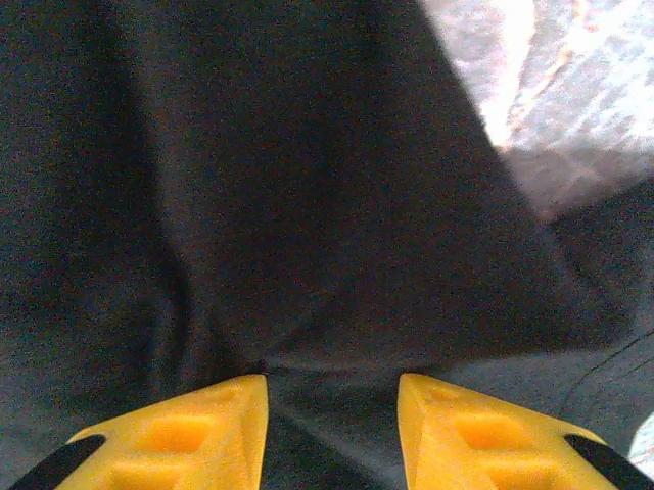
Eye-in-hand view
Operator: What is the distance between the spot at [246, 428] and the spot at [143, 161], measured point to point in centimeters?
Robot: I'd say 5.6 cm.
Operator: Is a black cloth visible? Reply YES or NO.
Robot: YES
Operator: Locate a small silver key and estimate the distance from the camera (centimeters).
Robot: I can't answer that: there isn't a small silver key in the photo.
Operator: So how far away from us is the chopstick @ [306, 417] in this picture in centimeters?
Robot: I don't see any chopstick in this image.
